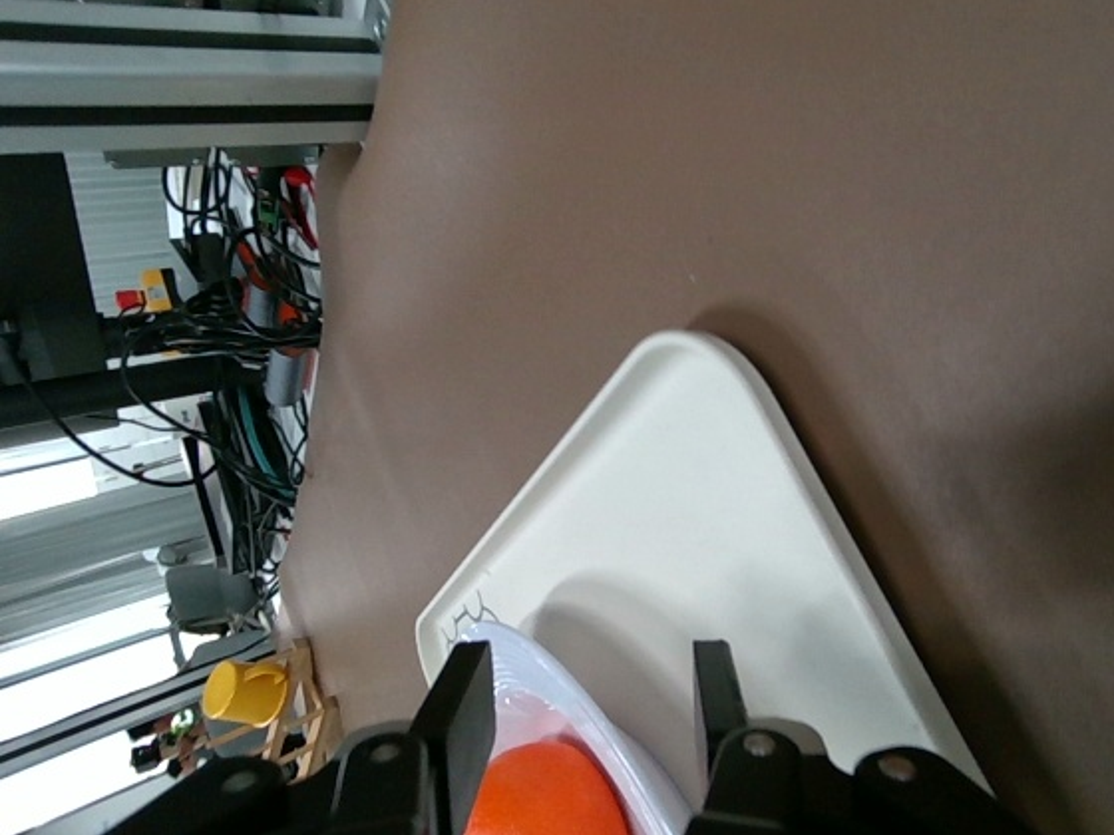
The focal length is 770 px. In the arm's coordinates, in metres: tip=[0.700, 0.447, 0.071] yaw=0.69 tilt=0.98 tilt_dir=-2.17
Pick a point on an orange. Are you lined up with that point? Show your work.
Orange: at (546, 810)
Going straight down, the gripper lands at: (802, 576)
Gap right in the image ≈ -0.081 m
Gap up in the image ≈ -0.131 m
Image right, in the arm's axes = (cos(yaw), sin(yaw)) = (cos(0.69), sin(0.69)) = (0.771, 0.637)
Image up, in the arm's axes = (-sin(yaw), cos(yaw)) = (-0.637, 0.771)
Move = gap right · image right + gap up · image up = -0.081 · (0.771, 0.637) + (-0.131) · (-0.637, 0.771) = (0.021, -0.153) m
Goal = tip + move = (0.700, 0.447) + (0.021, -0.153) = (0.721, 0.294) m
Distance to move = √(0.021² + (-0.153)²) = 0.154 m
Lined up (within 0.02 m)? 0.154 ≥ 0.02, so no
